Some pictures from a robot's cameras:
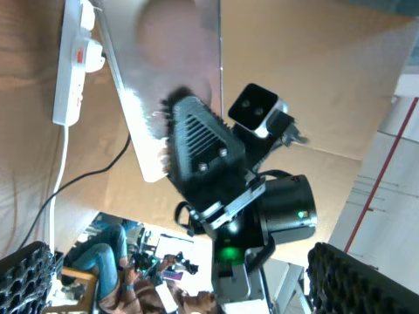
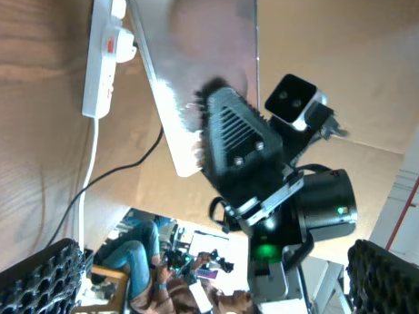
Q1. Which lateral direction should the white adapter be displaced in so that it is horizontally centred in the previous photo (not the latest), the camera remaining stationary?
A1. right

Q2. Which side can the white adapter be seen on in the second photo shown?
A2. left

